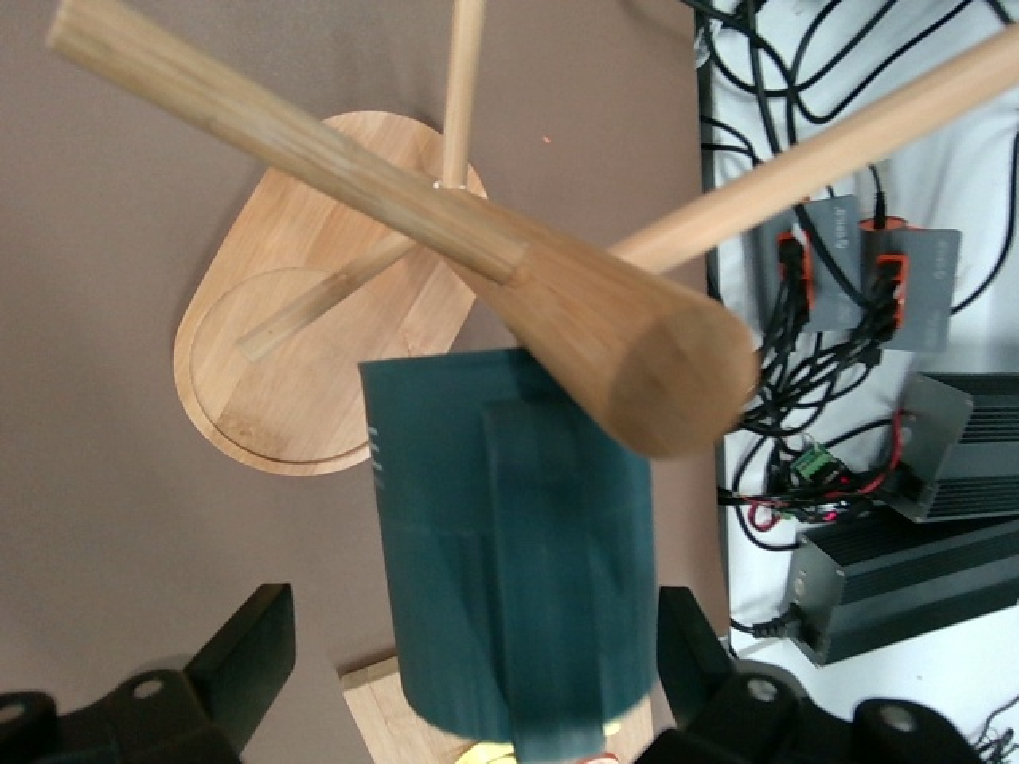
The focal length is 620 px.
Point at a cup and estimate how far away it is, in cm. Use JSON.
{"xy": [511, 557], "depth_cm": 12.8}
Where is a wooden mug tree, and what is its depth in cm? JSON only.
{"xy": [478, 239], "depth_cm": 11.5}
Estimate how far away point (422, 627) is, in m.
0.148
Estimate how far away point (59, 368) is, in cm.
32.3
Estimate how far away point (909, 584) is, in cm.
55.1
